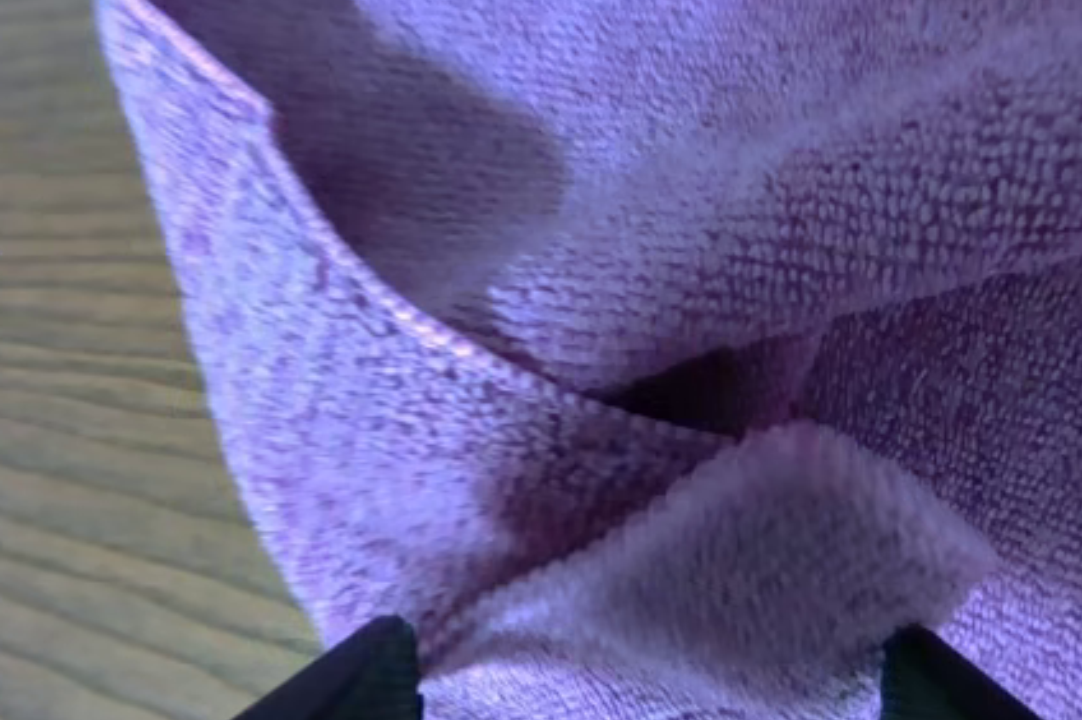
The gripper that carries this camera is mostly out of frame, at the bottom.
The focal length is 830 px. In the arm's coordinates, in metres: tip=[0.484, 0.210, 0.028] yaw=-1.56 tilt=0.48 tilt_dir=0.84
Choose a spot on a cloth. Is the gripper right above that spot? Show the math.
Cloth: pixel (863, 185)
Where the gripper would land: (673, 655)
Gap right in the picture ≈ 0.023 m
Gap up in the picture ≈ 0.056 m
Picture right, in the arm's axes = (cos(yaw), sin(yaw)) = (cos(-1.56), sin(-1.56)) = (0.011, -1.000)
Picture up, in the arm's axes = (-sin(yaw), cos(yaw)) = (1.000, 0.011)
Move = gap right * picture right + gap up * picture up = 0.023 * (0.011, -1.000) + 0.056 * (1.000, 0.011) = (0.056, -0.022) m
Goal = tip + move = (0.484, 0.210) + (0.056, -0.022) = (0.540, 0.188) m
Length of the move = sqrt(0.056^2 + (-0.022)^2) = 0.060 m
Lined up (within 0.02 m)? 0.060 >= 0.02, so no
